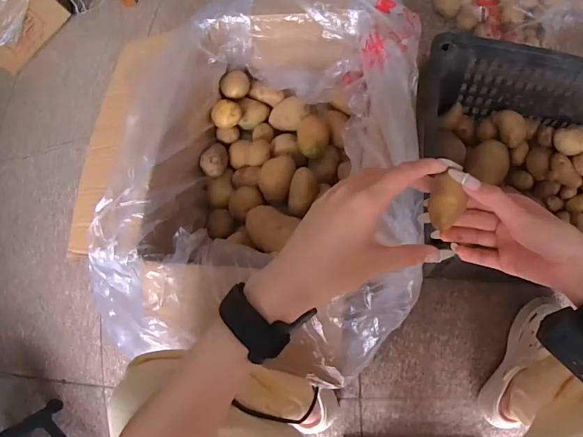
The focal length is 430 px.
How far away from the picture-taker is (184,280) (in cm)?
51.7

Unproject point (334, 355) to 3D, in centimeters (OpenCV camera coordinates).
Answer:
(4.7, 15.7, 47.6)

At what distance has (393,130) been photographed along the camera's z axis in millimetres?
507

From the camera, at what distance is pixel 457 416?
0.693 metres

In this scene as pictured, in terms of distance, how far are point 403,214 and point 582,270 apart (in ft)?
0.782

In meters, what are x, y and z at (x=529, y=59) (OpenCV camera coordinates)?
(0.341, -0.264, 0.559)

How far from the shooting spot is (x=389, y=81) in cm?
51.6

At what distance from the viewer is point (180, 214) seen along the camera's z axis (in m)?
0.638

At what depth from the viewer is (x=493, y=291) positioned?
752 mm

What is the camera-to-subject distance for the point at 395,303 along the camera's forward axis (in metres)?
0.456

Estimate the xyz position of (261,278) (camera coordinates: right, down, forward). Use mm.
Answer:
(-21, 41, 300)

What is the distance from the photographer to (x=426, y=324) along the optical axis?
2.448 feet

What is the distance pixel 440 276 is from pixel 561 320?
50.8cm

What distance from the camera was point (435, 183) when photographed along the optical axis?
1.068 ft
